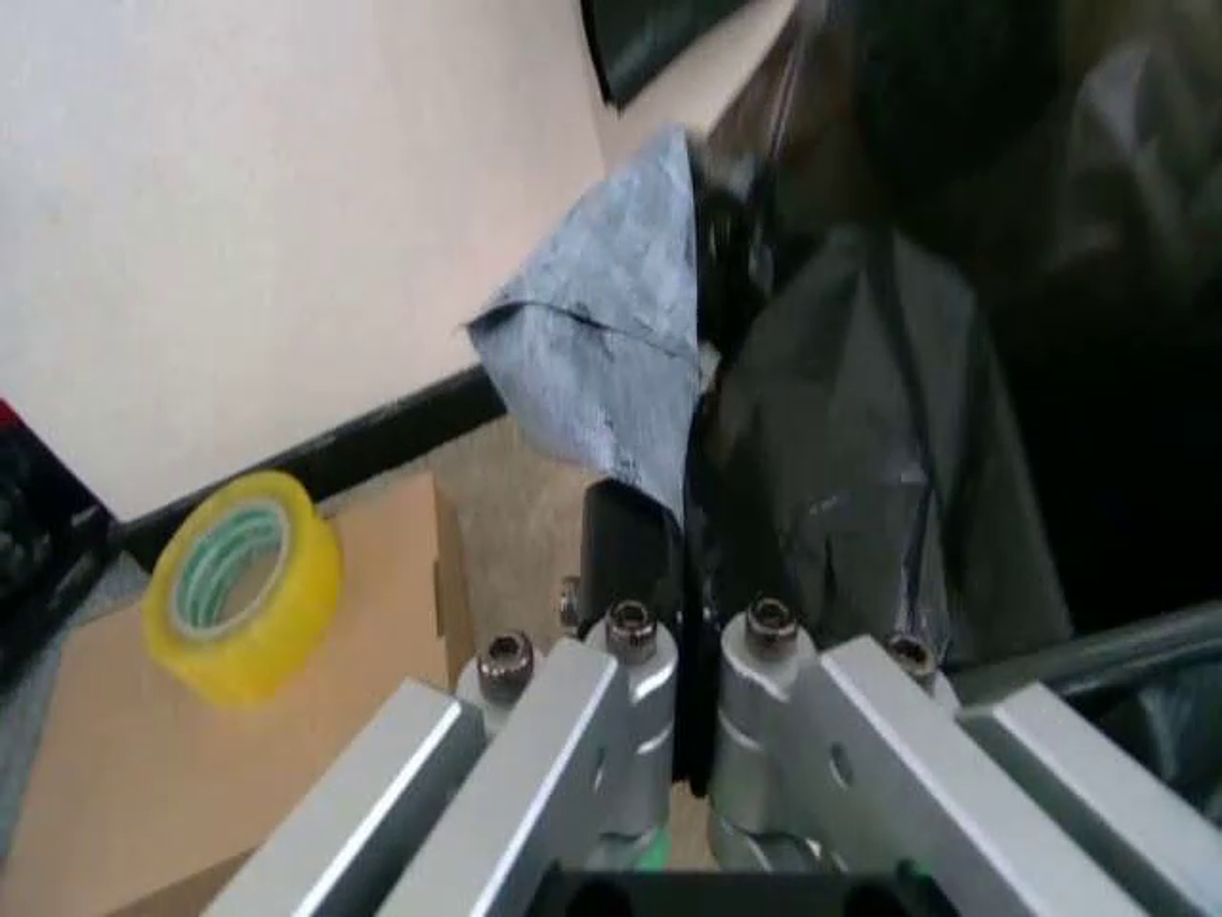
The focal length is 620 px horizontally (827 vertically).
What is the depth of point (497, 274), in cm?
50.8
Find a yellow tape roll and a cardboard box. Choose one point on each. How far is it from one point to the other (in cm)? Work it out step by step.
Yellow tape roll: pixel (249, 640), depth ≈ 39.5 cm
Cardboard box: pixel (159, 788), depth ≈ 39.4 cm
Offset in the image plane ≈ 9.2 cm
Depth offset = 39.5 - 39.4 = 0.1 cm
Total distance = √(offset in the image plane² + depth offset²) = √(9.2² + 0.1²) = 9.2 cm
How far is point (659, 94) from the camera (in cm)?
46.2
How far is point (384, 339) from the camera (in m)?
0.511
